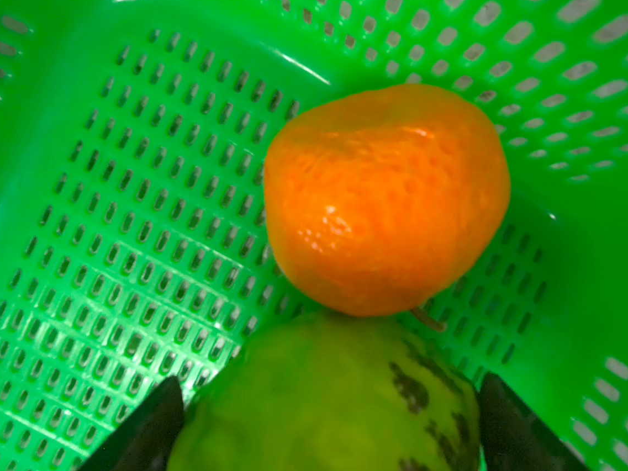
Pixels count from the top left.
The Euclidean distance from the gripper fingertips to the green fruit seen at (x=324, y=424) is 2.5 centimetres.
